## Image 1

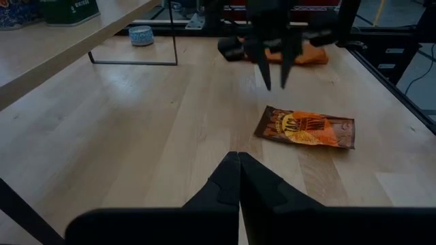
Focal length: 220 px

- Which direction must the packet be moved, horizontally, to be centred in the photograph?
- Left.
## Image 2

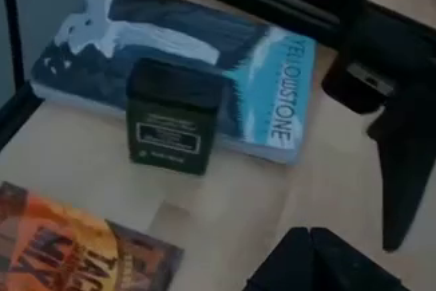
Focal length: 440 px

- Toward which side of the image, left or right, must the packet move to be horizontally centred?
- Right.
